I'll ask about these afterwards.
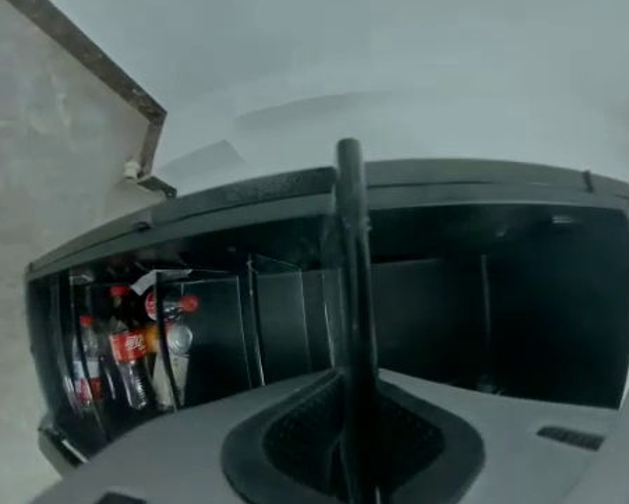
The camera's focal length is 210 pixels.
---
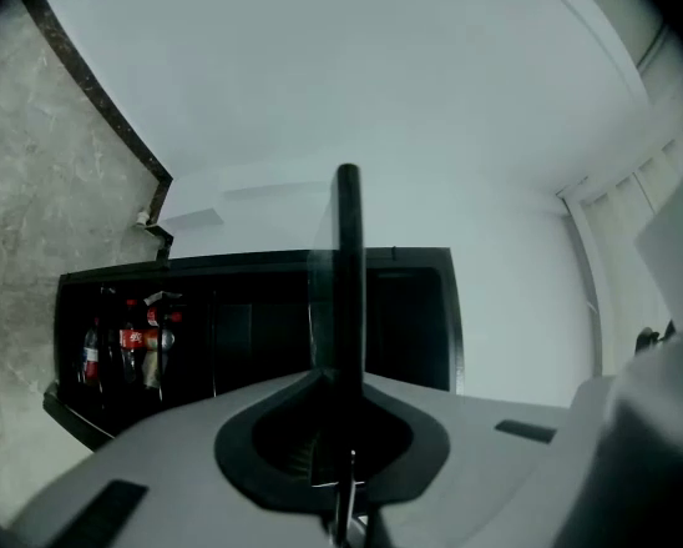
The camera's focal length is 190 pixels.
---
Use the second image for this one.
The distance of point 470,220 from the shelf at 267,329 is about 102cm.
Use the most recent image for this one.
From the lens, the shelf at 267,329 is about 53cm away.
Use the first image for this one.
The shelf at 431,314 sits 38cm from the camera.
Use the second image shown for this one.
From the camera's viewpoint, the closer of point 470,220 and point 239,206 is point 239,206.
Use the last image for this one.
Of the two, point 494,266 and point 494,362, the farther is point 494,266.
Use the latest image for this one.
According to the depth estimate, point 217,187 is 70cm from the camera.
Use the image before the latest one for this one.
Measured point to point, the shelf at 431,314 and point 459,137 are 52cm apart.
